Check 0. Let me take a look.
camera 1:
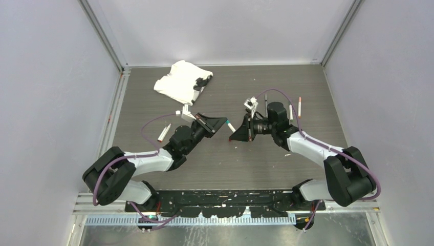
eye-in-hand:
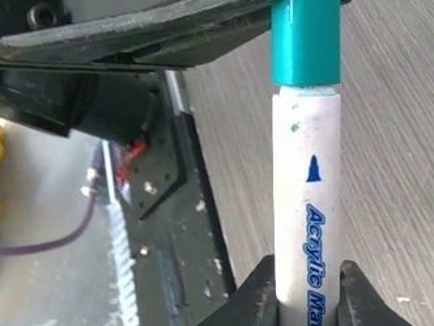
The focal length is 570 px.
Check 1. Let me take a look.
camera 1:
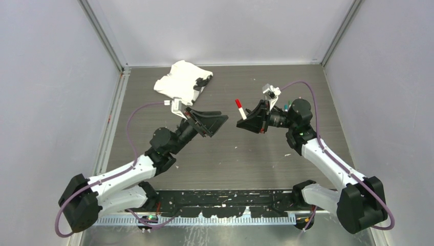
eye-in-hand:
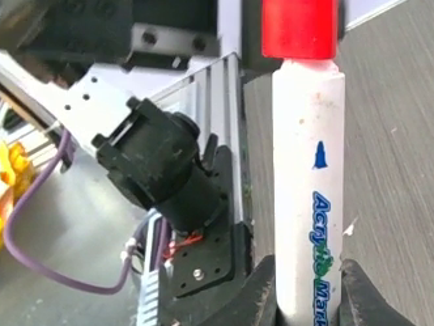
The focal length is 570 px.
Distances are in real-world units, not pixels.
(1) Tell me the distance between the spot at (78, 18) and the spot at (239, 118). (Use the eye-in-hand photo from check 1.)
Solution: about 532 millimeters
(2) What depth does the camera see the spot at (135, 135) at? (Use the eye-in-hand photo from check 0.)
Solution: about 530 millimeters
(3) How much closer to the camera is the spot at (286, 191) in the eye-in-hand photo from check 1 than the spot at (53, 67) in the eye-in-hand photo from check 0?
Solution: 61 millimeters
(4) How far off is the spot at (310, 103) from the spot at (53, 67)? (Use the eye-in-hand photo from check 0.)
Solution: about 86 millimeters
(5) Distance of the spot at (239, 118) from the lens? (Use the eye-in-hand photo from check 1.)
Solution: about 729 millimeters
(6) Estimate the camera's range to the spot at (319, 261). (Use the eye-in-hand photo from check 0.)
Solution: about 103 millimeters
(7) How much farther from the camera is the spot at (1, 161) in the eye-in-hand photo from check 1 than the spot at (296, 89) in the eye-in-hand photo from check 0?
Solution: 820 millimeters
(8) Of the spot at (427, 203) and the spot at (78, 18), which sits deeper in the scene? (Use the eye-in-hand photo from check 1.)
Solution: the spot at (427, 203)
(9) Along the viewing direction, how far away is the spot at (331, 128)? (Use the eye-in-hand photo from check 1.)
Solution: about 96 millimeters
